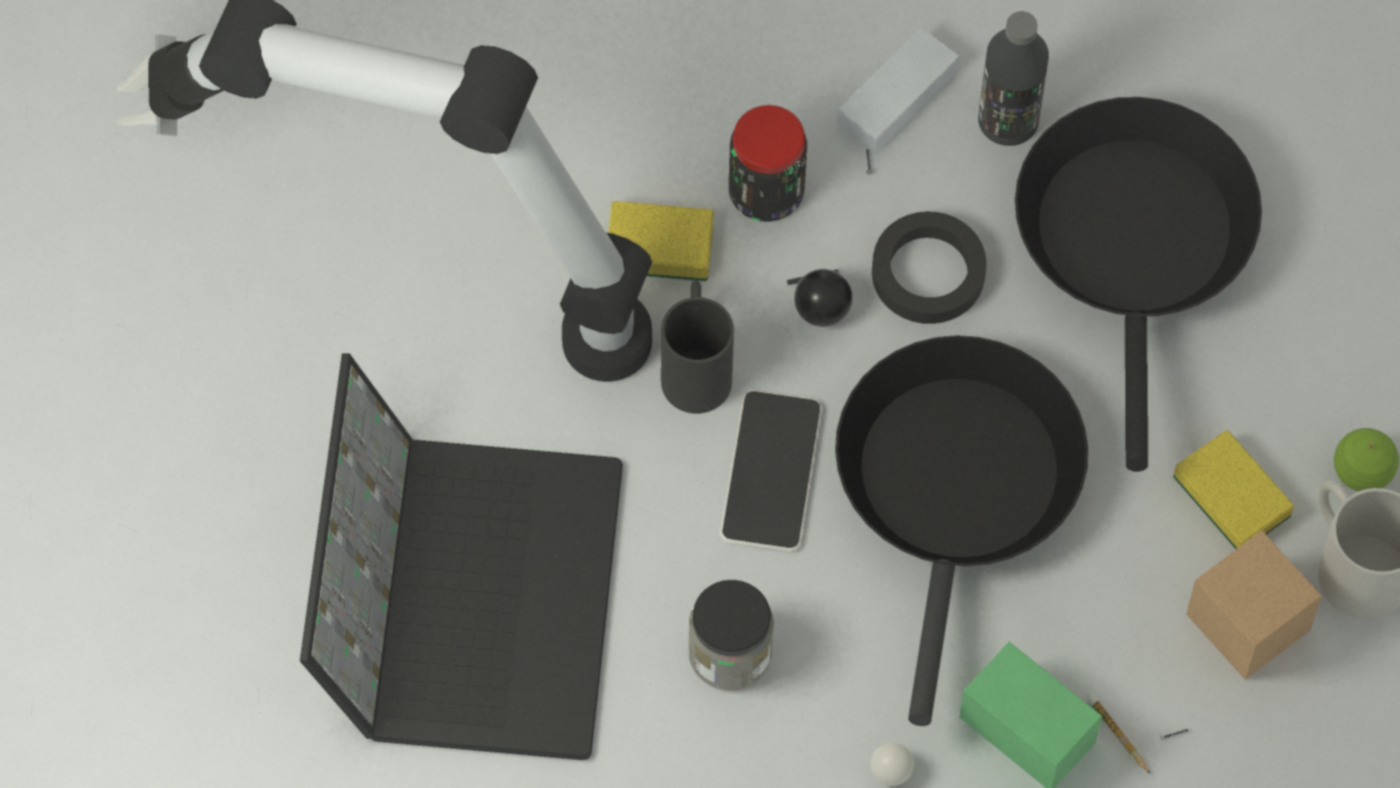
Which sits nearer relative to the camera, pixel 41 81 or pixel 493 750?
pixel 493 750

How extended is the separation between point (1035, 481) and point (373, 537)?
24.96 inches

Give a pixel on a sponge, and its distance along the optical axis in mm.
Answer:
[1232, 489], 4549 mm

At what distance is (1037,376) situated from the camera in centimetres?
458.6

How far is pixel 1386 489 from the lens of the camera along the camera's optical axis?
4459 mm

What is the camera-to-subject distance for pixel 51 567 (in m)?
4.530

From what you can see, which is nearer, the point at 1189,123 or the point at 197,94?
the point at 197,94

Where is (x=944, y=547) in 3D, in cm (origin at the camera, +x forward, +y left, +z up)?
(454.4, -23.1, -14.5)

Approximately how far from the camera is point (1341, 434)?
4.602 meters

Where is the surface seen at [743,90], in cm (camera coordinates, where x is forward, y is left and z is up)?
(475.3, -4.3, 30.0)

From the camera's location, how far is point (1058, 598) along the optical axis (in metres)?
4.527

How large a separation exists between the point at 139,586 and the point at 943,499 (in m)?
0.764

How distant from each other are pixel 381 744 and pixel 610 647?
0.765 feet

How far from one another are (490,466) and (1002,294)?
0.528 meters

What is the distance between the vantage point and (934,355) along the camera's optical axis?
15.091 feet

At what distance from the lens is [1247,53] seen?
477.7cm

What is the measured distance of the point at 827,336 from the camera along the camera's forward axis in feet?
15.224

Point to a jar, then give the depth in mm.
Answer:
(767,163), 4589 mm
